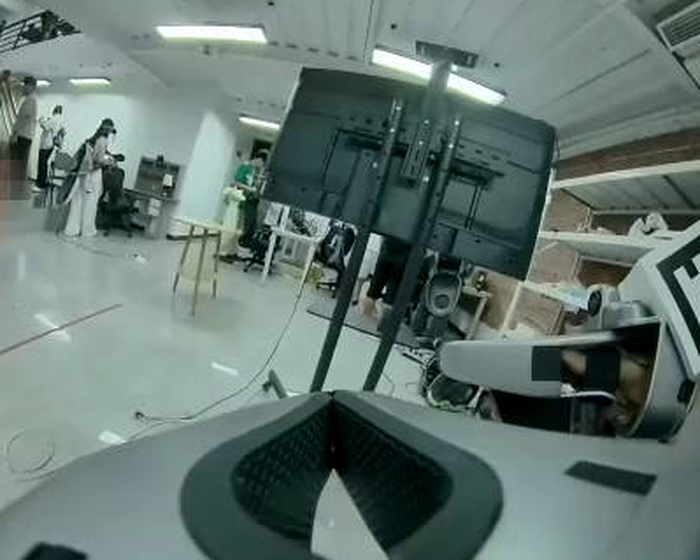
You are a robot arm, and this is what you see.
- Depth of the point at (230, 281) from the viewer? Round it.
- 10 feet
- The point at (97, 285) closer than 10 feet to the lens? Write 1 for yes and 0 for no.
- 1
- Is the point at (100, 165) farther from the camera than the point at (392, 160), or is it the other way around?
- The point at (100, 165)
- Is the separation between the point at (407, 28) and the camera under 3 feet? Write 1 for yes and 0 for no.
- 0
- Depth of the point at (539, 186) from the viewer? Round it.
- 3 feet
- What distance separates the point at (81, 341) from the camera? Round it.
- 3 feet
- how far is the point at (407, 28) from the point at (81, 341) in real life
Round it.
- 11 feet
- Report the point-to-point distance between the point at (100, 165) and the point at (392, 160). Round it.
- 13 feet
